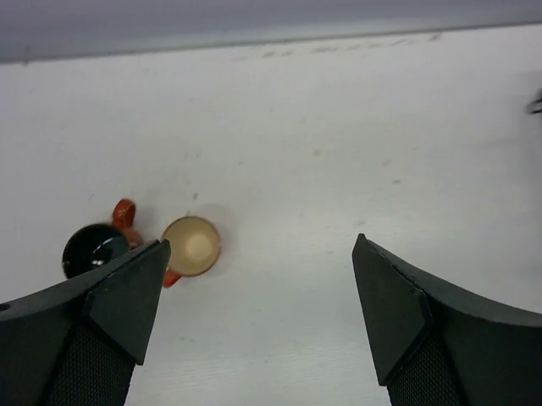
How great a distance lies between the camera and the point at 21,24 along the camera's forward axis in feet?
1.406

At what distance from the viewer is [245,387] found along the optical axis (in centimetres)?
38.1

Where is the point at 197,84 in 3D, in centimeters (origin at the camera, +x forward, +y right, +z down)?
(43.6, -10.4, -16.1)

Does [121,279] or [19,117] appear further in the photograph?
[19,117]

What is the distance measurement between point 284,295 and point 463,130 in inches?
12.48

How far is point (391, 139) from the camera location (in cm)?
42.8

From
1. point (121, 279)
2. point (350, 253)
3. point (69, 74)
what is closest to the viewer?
point (121, 279)

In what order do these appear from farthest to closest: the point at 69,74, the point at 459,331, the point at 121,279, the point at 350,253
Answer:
the point at 69,74
the point at 350,253
the point at 121,279
the point at 459,331

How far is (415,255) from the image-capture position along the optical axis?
0.407m

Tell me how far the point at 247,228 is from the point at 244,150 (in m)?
0.100

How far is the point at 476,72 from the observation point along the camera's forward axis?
44.4 cm

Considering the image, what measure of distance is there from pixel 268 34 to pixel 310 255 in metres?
0.307

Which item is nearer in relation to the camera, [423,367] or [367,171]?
[423,367]

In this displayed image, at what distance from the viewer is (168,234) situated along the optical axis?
1.159ft

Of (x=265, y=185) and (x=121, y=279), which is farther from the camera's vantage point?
(x=265, y=185)

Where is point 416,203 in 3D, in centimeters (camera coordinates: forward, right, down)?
(41.6, 17.7, -0.3)

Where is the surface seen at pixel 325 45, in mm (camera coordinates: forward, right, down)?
(448, 67, -219)

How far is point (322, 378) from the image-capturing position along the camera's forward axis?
0.384 metres

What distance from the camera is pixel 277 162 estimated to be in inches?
16.59

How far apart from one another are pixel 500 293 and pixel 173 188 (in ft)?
1.395

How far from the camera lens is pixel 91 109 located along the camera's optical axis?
0.428m

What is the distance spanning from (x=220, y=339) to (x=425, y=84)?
1.383 feet

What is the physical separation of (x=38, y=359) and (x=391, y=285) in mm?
99
